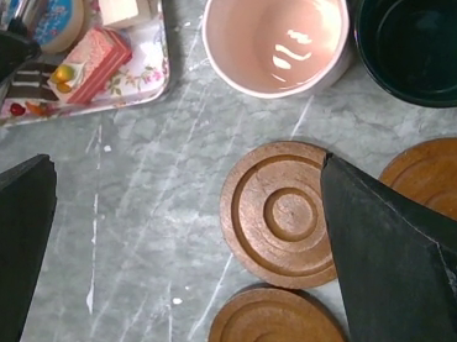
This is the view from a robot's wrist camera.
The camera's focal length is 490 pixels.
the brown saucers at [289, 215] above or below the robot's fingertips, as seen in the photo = below
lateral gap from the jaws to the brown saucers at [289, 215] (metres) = 0.068 right
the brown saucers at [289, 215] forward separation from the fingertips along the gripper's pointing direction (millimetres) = 89
